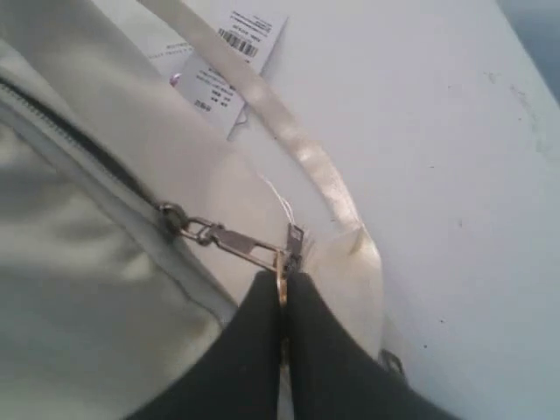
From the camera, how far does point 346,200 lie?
0.314m

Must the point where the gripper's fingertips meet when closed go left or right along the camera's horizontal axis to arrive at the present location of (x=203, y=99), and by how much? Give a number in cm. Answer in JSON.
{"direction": "left", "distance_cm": 5.4}

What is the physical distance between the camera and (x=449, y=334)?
12.74 inches

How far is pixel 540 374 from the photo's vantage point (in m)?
0.335

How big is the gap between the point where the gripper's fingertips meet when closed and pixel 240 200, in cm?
17.6

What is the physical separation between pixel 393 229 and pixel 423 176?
4.8 centimetres

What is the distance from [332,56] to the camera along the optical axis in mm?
324

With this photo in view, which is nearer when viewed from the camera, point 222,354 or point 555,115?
point 222,354

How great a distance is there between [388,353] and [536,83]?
244 millimetres

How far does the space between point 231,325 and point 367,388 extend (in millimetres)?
32

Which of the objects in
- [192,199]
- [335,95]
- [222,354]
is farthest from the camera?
[335,95]

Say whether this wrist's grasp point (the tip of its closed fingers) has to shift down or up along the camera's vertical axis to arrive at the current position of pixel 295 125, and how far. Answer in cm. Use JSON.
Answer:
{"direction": "up", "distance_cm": 8.2}

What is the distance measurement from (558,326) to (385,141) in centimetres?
20.0

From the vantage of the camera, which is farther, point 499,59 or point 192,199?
point 499,59

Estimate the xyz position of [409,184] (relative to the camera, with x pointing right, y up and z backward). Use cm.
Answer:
(9.9, 0.6, -32.7)

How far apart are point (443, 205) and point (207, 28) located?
216 millimetres

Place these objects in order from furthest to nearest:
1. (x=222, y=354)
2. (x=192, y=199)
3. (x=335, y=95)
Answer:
(x=335, y=95)
(x=192, y=199)
(x=222, y=354)

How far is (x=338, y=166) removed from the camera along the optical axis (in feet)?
1.043

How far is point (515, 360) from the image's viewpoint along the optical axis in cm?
33.2

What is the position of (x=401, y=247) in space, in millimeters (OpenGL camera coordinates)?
(91, -41, -322)

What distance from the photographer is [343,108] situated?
0.323 m

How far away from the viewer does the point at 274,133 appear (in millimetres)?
312

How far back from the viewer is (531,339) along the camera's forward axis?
0.336 metres

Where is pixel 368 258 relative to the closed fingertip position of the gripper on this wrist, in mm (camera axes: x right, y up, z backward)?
(62, -13, -186)

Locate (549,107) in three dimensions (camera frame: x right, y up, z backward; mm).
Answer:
(218, 69, -351)

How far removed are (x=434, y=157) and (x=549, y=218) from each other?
0.349 feet

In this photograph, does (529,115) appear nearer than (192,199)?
No
